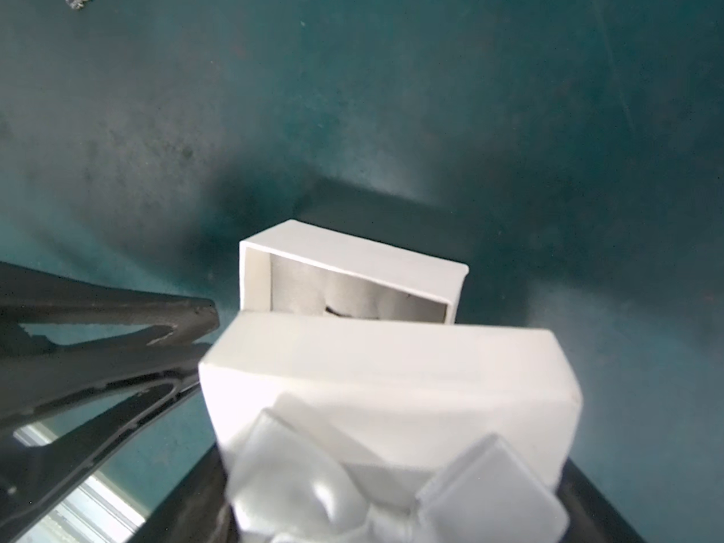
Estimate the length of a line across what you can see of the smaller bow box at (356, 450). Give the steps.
Real span ≈ 6.2 cm
Edge pixels: (217, 441), (562, 464)
Apparent span = √((562 - 217)² + (464 - 441)²) = 346 px
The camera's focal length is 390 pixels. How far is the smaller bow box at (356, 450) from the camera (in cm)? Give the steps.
Distance from the camera = focal length × real span / apparent span = 390 × 6.2 / 346 = 7.0 cm
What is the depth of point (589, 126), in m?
0.117
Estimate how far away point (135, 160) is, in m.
0.179
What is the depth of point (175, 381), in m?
0.130
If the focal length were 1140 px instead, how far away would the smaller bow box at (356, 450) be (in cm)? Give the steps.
Distance from the camera = focal length × real span / apparent span = 1140 × 6.2 / 346 = 20.4 cm
